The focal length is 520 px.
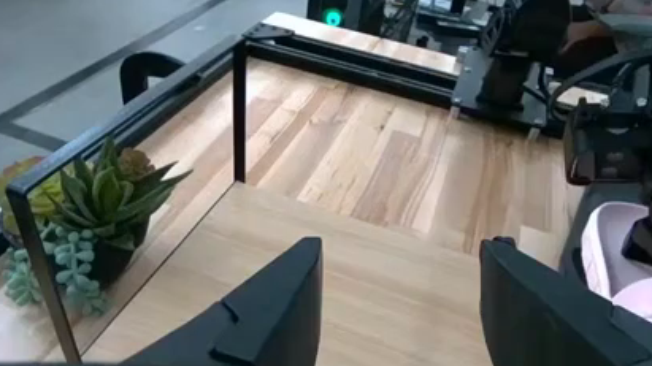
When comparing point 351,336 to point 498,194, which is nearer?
point 351,336

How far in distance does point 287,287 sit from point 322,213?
0.365 m

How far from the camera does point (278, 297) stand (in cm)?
7.8

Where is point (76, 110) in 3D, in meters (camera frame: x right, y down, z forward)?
(-1.055, -0.312, 2.252)

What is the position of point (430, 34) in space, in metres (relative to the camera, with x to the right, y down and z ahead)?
(0.552, -0.782, 2.649)

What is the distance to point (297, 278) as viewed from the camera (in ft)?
0.276

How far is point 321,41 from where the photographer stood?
2.642 feet

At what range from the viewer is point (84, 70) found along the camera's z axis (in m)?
2.528

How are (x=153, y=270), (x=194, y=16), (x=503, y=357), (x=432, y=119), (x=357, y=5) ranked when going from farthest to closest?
(x=194, y=16) > (x=357, y=5) > (x=432, y=119) > (x=153, y=270) > (x=503, y=357)

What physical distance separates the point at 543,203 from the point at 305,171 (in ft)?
0.877

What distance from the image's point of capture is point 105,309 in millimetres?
374

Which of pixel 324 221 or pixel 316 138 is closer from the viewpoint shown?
pixel 324 221

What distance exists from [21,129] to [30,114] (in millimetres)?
110

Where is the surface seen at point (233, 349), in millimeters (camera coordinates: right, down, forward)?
(-11, 20, 63)

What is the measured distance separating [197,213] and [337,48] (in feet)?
1.451

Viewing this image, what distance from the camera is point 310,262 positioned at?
0.300 ft

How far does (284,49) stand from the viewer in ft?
2.522

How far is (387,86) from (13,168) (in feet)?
1.568

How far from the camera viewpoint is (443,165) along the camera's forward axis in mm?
599

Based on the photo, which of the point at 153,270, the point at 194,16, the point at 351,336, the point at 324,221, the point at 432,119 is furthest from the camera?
the point at 194,16

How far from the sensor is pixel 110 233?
0.366m

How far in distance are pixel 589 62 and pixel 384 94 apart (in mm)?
270

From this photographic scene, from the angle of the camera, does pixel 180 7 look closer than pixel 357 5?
No
